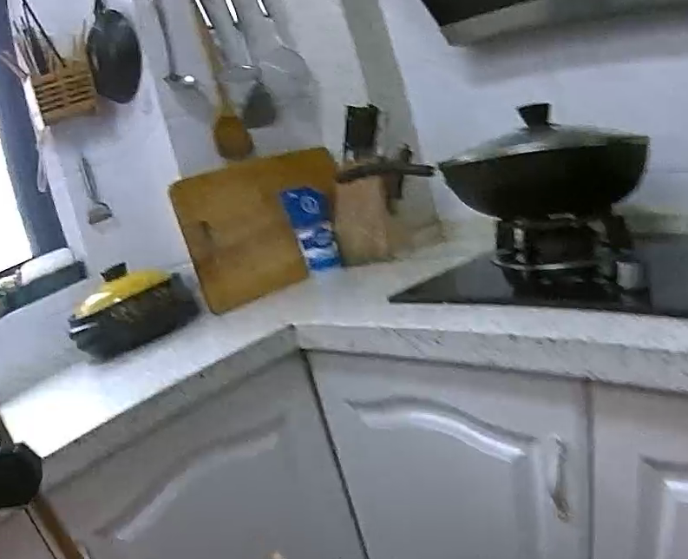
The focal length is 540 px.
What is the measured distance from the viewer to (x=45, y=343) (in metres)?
1.04

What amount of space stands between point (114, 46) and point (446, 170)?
752 millimetres

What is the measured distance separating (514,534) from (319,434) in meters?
0.35

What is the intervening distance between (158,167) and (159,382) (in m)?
0.55

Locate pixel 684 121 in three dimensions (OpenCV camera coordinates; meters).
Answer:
(0.592, -0.334, 0.806)

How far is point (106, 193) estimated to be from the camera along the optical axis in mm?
1155

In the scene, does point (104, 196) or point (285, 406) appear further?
point (104, 196)

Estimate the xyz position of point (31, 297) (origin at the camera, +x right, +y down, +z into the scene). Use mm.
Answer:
(-694, -6, 1063)

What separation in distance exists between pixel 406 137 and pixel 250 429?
2.507 ft

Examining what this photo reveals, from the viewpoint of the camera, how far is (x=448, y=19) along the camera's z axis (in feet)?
3.15

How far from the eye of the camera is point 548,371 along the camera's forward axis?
1.625 ft

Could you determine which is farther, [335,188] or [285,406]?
[335,188]

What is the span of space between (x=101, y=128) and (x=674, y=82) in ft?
3.84

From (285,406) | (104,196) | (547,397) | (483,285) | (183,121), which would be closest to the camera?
(547,397)

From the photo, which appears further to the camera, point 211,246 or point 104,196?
point 104,196

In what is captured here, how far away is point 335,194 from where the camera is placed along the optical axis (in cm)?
117.5

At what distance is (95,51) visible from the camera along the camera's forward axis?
1038mm

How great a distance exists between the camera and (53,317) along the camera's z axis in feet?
3.48

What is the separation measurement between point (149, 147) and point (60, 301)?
384 mm

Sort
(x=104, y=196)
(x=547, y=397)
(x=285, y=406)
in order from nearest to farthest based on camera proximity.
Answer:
(x=547, y=397), (x=285, y=406), (x=104, y=196)

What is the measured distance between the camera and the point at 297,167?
1.16 meters

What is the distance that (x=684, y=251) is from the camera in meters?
0.69

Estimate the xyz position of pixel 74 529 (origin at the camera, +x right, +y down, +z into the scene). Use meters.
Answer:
(-0.346, 0.290, 0.556)
